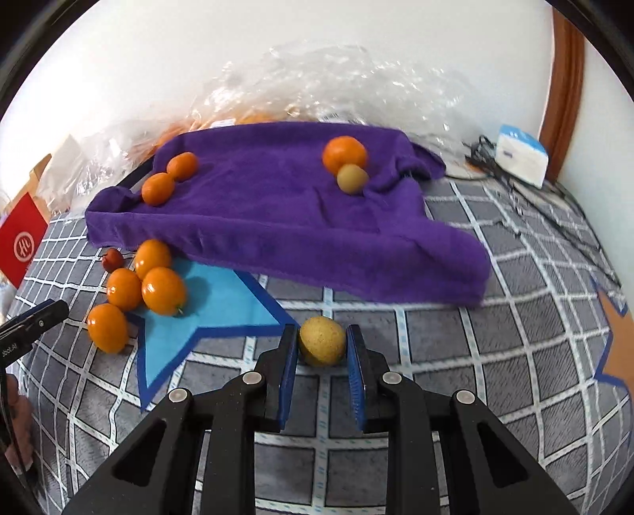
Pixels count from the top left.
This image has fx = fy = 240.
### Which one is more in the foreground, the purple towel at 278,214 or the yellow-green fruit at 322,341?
the yellow-green fruit

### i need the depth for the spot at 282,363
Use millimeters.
85 millimeters

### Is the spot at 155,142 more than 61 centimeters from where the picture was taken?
no

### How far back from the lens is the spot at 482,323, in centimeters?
12.6 centimeters

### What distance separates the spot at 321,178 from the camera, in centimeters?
22.4 centimeters

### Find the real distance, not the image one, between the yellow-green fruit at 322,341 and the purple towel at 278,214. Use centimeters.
11.9 centimeters

